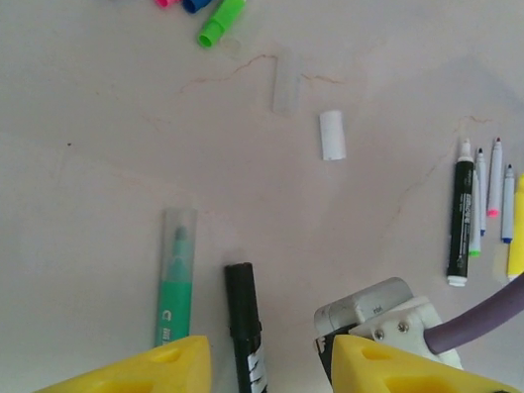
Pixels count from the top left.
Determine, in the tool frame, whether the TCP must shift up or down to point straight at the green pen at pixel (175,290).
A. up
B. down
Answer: B. down
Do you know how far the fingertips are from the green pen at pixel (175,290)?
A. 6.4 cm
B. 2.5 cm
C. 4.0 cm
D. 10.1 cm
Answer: D. 10.1 cm
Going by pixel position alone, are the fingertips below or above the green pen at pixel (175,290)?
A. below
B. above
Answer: A. below
